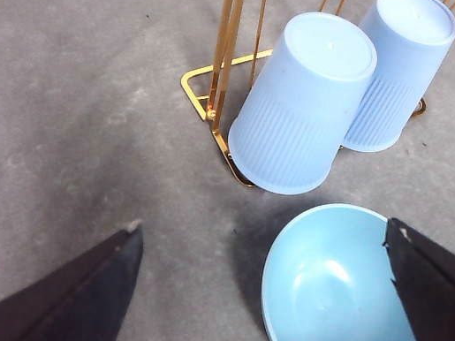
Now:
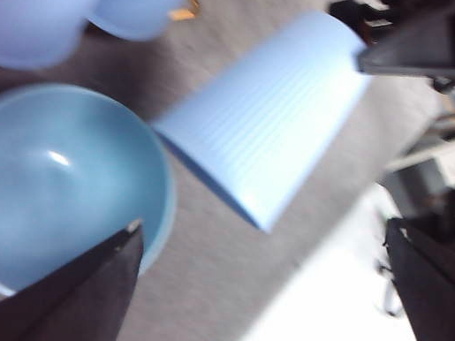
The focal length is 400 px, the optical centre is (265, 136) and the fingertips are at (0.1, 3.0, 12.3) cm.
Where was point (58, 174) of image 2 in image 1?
[334, 282]
